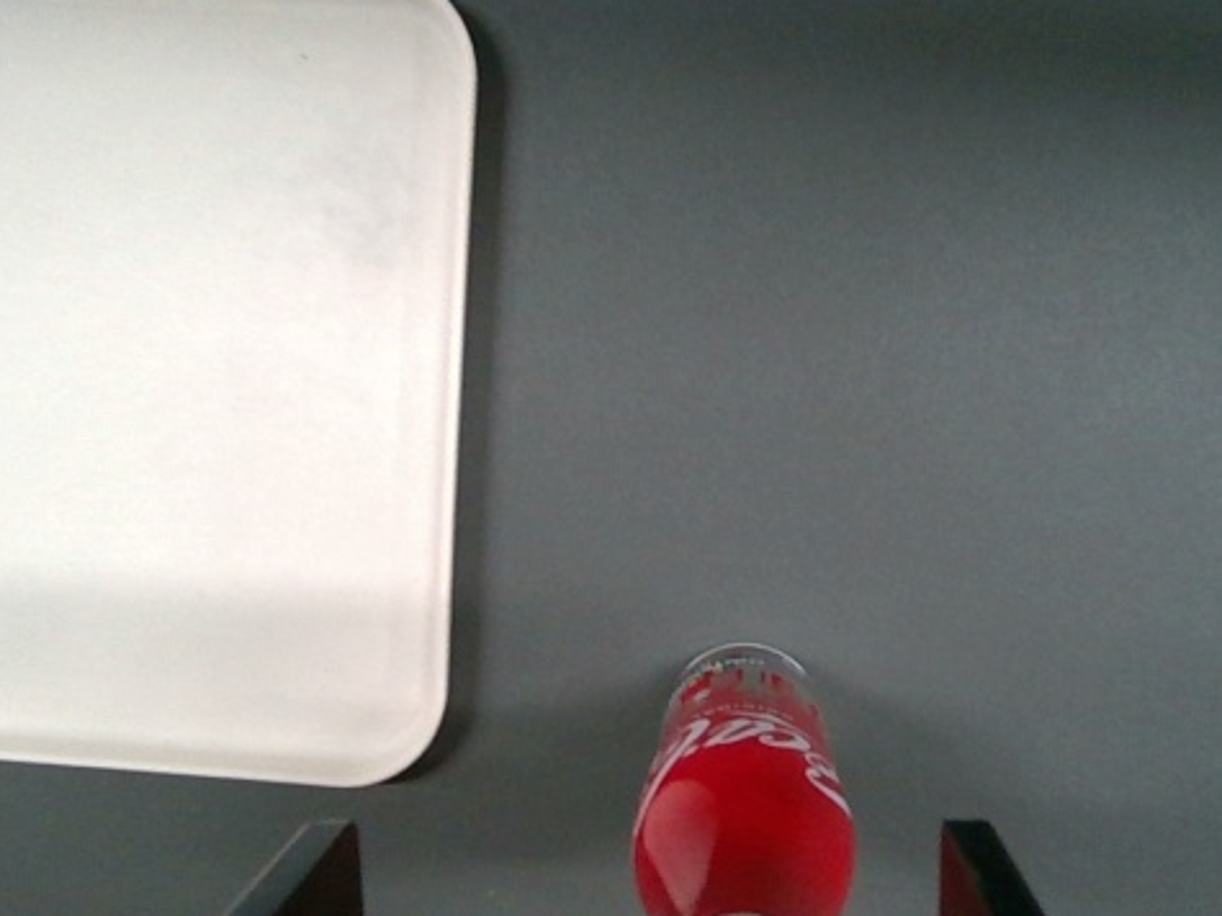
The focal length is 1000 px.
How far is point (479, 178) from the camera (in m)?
0.324
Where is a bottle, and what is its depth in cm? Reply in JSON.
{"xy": [744, 834], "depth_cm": 19.9}
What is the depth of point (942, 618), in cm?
33.2
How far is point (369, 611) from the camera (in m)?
0.333
